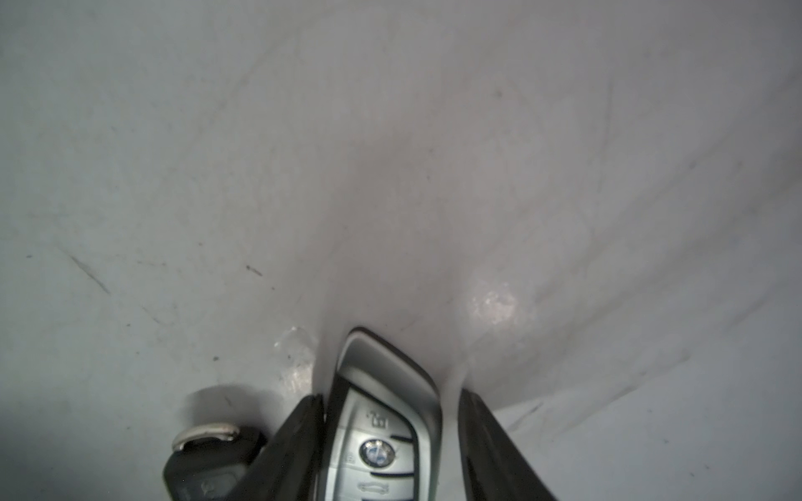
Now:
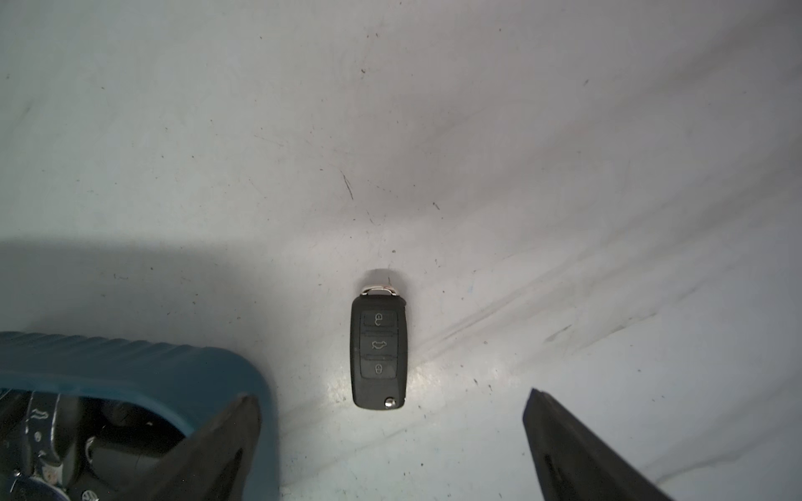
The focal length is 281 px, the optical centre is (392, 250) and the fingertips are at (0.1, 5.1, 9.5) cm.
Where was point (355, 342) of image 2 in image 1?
out of view
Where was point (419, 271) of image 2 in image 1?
[269, 378]
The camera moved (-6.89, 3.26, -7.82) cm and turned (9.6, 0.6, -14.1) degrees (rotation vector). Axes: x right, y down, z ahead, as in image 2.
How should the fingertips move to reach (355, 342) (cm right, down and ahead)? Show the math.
Same point in image 1: out of view, so can't triangulate
Depth by eye ≈ 15.7 cm
Right of the camera ≈ -2.0 cm
Down from the camera ≈ 4.8 cm
Offset = (right, down, depth) − fingertips = (-2.0, 4.8, 15.7) − (0.1, 5.1, 9.5) = (-2.1, -0.3, 6.2) cm
Between the fingers? no
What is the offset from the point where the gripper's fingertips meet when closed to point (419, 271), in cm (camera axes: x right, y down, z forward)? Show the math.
Same point in image 1: (269, 378)
Lens distortion: small
Without the rotation = (269, 378) rotated by (-9.6, -0.6, 14.1) degrees = (218, 401)
Parallax in x = 218 − 419 = -201 px
Pixels from centre = 218 − 392 = -174 px
Depth = (focal length × move right − pixels from centre × move ahead) ÷ parallax = (281 × (-6.89) − (-174) × (-7.82)) ÷ (-201) = (-1936.09 − 1360.68) ÷ (-201) = -3296.77 ÷ (-201) = 16.4 cm
Right of the camera = (x − centre x) × depth ÷ focal length = (419 − 392) × 16.4 ÷ 281 = 1.6 cm
Down from the camera = (y − centre y) × depth ÷ focal length = (271 − 250) × 16.4 ÷ 281 = 1.2 cm
Offset = (right, down, depth) − fingertips = (1.6, 1.2, 16.4) − (0.1, 5.1, 9.5) = (1.5, -3.9, 6.9) cm
Between the fingers? no
